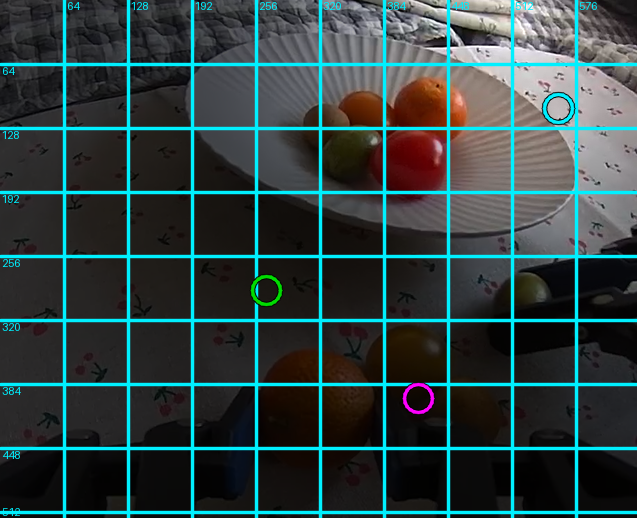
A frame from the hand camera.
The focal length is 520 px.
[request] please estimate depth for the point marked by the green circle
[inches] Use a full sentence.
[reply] The range from the camera to the point marked by the green circle is 8.4 inches.
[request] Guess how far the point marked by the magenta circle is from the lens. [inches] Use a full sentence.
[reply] The camera depth at the point marked by the magenta circle is 6.8 inches.
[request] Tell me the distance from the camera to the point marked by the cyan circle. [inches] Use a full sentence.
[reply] The camera is separated from the point marked by the cyan circle by 15.5 inches.
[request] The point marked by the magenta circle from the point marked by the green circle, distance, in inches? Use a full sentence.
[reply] The actual distance between the point marked by the magenta circle and the point marked by the green circle is close to 3.1 inches.
